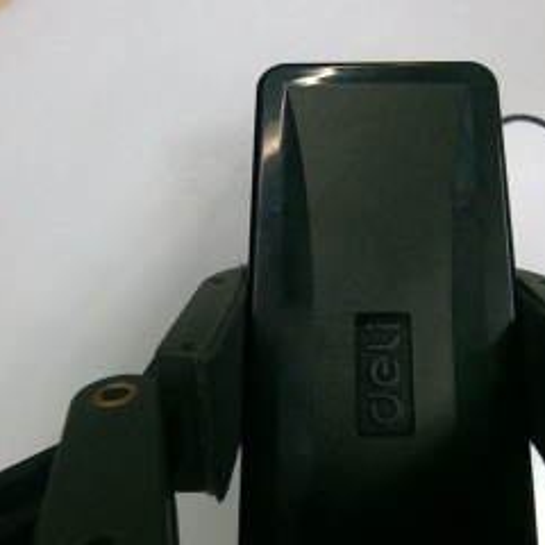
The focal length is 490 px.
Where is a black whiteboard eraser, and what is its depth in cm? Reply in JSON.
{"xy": [380, 307], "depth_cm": 8.0}
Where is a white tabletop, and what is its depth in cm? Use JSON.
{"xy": [57, 194], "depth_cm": 21.8}
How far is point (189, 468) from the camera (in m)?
0.067
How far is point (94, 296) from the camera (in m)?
0.200
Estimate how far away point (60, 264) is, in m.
0.205
